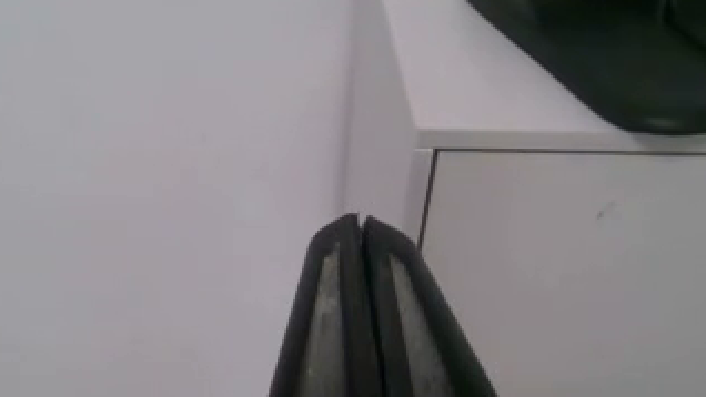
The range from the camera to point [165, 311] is 0.68 m.
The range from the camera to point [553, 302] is 0.36 m.
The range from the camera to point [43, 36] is 0.52 m.
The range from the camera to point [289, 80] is 0.56 m.
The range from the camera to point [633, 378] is 0.40 m.
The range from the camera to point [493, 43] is 0.36 m.
